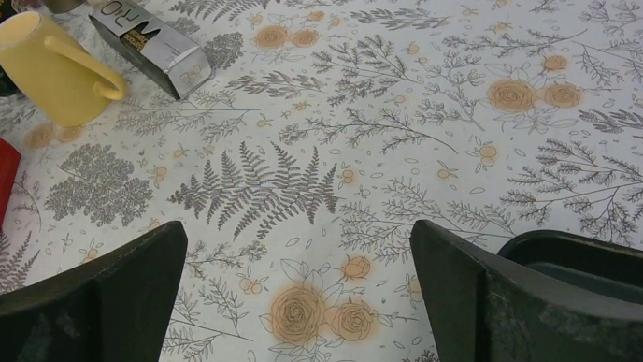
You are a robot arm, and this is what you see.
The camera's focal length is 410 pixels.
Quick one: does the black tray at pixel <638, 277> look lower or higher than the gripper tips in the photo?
lower
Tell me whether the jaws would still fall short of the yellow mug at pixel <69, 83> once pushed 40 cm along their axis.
no
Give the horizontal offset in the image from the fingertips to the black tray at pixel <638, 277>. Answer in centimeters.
right: 21.8 cm
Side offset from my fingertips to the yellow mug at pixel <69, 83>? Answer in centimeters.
left: 24.0 cm
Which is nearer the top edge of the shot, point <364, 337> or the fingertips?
the fingertips
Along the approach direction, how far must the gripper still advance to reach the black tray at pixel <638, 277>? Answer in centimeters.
about 3.5 cm
